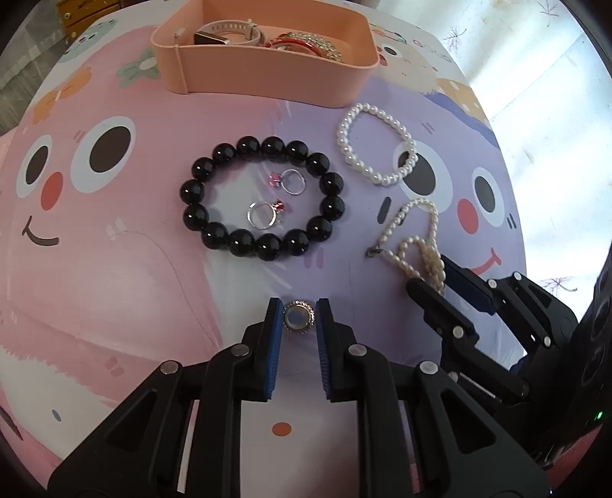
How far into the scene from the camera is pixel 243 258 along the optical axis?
5.26 inches

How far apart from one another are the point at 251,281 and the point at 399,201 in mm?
118

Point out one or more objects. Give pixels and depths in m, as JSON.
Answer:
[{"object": "pink tray", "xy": [268, 73], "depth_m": 0.133}, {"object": "round pendant", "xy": [299, 317], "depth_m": 0.130}]

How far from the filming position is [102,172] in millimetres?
123

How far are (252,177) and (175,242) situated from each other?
62mm

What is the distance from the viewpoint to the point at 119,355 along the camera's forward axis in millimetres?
105

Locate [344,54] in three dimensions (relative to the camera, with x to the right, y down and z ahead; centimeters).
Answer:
(4.7, -19.5, 18.7)

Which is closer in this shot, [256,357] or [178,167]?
[256,357]

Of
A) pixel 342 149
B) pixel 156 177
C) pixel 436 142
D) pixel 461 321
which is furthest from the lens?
pixel 436 142

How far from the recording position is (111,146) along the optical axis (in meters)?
0.127

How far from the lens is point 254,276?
0.436 ft

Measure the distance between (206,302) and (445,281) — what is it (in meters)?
0.160

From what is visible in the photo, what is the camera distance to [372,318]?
0.141m

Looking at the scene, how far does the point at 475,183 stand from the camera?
7.44 inches

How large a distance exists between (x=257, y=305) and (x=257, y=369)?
0.061m

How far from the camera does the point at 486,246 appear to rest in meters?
0.177

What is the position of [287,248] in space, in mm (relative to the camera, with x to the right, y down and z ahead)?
(-7, 4, 129)

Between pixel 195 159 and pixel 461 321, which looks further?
pixel 195 159
